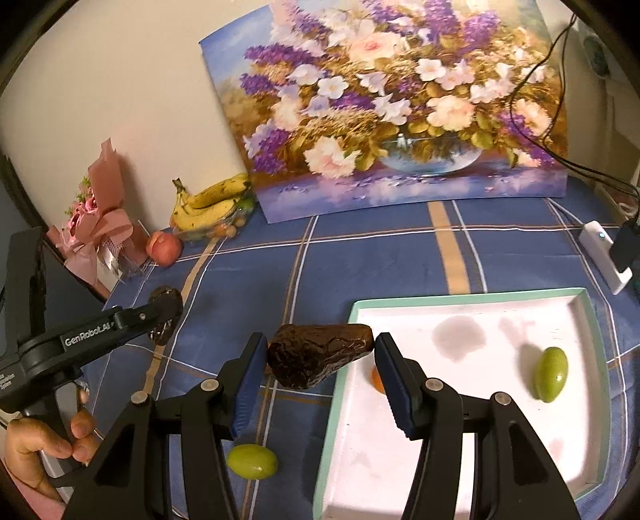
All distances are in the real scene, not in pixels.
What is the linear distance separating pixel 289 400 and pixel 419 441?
13.9 centimetres

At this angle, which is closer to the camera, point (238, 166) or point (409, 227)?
point (409, 227)

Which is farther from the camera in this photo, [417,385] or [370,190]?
[370,190]

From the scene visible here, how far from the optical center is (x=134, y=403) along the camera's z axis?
0.055 metres

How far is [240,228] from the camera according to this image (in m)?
0.481

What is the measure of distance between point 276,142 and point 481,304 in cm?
36.9

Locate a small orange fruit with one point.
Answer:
[377, 380]

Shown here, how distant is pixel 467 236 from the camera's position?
0.941 feet

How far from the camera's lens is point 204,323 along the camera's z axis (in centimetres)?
34.5

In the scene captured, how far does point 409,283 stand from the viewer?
0.275 metres

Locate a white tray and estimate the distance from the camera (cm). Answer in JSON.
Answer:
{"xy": [490, 370], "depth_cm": 18.3}

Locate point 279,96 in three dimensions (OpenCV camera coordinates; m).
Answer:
(-0.059, -0.273, 0.299)

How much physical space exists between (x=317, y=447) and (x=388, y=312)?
159mm

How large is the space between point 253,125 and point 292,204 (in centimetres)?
15.7

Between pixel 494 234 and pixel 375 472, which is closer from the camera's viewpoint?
pixel 375 472

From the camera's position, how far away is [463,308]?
22.5cm

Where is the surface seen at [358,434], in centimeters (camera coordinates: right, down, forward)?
(3.7, 14.8, 19.2)

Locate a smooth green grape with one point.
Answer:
(552,374)

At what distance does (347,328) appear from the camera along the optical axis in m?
0.120

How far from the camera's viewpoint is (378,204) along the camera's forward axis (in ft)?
1.258
